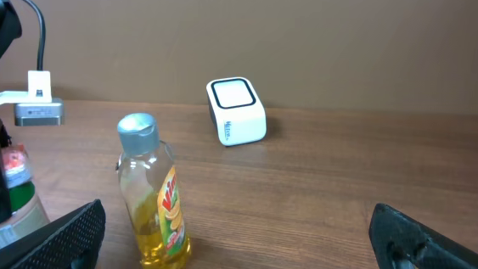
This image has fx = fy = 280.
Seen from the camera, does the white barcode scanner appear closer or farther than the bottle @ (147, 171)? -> farther
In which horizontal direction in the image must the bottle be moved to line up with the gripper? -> right
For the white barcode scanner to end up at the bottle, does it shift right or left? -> left
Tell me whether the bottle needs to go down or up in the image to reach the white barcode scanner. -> up
